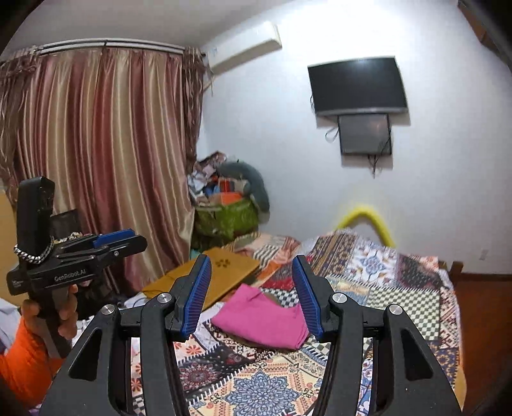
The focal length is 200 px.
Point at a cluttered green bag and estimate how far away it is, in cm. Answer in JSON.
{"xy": [217, 224], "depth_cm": 173.0}
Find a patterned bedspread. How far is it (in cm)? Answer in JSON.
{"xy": [228, 377], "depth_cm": 29.4}
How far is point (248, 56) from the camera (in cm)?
152.0
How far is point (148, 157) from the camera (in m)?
1.577
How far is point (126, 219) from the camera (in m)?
1.406
